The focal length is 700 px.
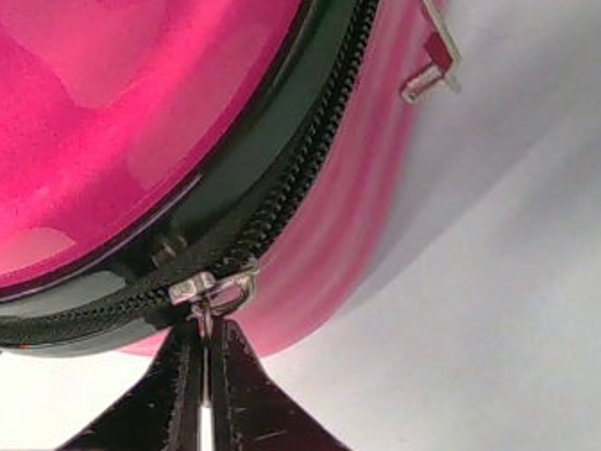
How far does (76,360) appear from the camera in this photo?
26.2 centimetres

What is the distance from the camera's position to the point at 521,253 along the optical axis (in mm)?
224

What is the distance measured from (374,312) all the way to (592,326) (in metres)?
0.064

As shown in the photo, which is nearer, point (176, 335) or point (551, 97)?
point (176, 335)

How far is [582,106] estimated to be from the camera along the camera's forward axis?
0.756 feet

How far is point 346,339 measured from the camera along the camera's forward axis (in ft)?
0.763

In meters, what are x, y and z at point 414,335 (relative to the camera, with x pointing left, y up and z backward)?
(-0.035, -0.035, -0.227)

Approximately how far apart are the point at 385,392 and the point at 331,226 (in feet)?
0.182

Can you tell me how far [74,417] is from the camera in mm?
255

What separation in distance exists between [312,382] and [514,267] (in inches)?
2.87

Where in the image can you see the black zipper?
(303, 179)

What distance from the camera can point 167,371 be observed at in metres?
0.109

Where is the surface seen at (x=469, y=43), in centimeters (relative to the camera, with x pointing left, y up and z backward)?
(-5.6, 6.1, -24.7)

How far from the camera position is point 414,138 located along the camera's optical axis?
243 mm

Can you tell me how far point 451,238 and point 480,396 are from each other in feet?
0.163

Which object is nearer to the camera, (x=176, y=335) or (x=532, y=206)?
(x=176, y=335)

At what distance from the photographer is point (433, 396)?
0.220 meters

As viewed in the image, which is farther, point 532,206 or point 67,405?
point 67,405
